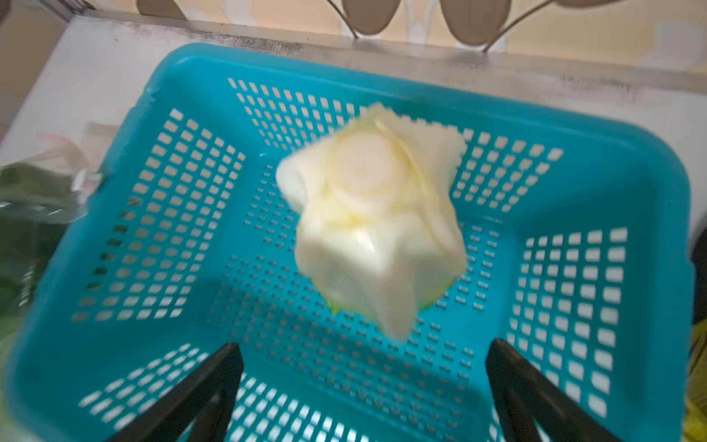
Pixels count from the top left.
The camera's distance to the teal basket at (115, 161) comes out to 18 cm.
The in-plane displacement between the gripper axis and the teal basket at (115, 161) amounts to 18 cm to the left and 4 cm up.
